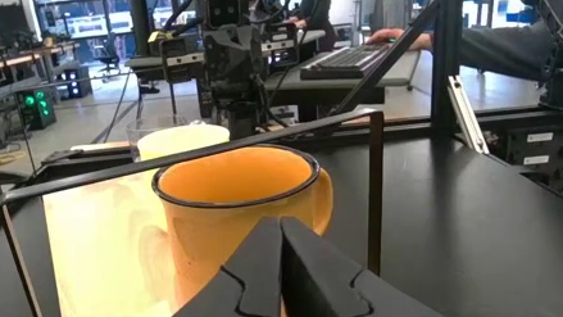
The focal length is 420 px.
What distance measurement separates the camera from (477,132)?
70.9cm

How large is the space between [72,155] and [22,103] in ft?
13.745

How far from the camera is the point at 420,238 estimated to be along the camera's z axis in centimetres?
45.8

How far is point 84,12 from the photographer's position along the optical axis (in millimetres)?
4710

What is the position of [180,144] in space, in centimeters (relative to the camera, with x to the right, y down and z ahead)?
(-9.6, -1.3, 38.3)

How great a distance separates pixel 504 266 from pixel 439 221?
0.094 m

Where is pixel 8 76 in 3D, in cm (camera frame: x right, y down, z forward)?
(-300.7, -90.7, 428.7)

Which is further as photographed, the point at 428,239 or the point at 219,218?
the point at 428,239

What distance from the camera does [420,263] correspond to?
0.414 meters

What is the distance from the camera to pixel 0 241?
1.640 feet

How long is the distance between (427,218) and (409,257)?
88mm

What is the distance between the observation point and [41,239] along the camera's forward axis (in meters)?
0.503

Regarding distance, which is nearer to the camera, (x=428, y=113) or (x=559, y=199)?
(x=559, y=199)

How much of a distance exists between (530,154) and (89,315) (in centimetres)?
81.9

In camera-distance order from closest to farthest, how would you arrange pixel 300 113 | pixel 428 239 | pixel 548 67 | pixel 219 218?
1. pixel 219 218
2. pixel 428 239
3. pixel 548 67
4. pixel 300 113

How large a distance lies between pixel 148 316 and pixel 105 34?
522.9 centimetres

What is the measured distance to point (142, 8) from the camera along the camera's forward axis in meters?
1.238

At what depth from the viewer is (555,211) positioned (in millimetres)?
494

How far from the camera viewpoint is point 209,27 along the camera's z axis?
0.571 meters

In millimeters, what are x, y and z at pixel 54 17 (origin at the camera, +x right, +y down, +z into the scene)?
(-2655, -1652, 4618)

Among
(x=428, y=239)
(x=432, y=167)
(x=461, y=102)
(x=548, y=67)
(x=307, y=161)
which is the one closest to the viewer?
(x=307, y=161)

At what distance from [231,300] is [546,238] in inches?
18.71

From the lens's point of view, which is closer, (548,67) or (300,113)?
(548,67)
